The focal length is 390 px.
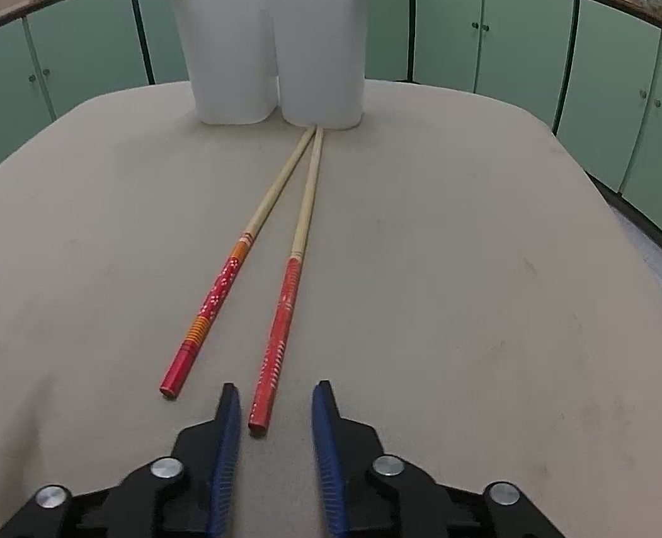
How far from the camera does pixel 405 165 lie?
24.9 centimetres

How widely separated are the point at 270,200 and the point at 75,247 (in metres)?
0.116

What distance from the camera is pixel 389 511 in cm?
6.4

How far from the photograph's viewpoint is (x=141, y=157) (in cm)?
26.5

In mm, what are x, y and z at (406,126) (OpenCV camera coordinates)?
(65, -117, 301)

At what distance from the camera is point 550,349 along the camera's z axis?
5.56 inches

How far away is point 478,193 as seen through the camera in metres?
0.227

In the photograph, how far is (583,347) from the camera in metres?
0.141

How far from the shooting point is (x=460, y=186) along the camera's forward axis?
0.758ft

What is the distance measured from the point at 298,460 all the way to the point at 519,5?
1.770 metres

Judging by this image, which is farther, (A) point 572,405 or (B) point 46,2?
(B) point 46,2

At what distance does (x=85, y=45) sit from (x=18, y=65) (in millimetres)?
278

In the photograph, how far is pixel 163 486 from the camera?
0.200ft

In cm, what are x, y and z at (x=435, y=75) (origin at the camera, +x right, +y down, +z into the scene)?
(57.6, -101.1, 180.9)

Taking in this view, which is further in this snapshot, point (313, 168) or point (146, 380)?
point (313, 168)

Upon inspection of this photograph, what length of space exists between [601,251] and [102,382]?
26.6 cm

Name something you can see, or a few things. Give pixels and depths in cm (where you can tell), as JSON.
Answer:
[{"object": "white double utensil holder", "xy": [275, 49], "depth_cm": 25.6}, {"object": "orange band", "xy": [222, 284]}, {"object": "beige worktop", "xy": [495, 307], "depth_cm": 15.8}]

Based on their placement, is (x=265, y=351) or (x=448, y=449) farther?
(x=265, y=351)
